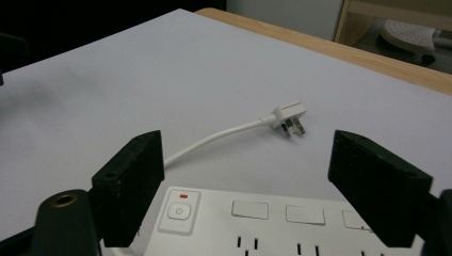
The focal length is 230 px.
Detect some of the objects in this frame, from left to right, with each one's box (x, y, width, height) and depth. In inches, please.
white power strip: [145, 187, 277, 69], 7.3 in
white power plug: [272, 101, 34, 37], 10.1 in

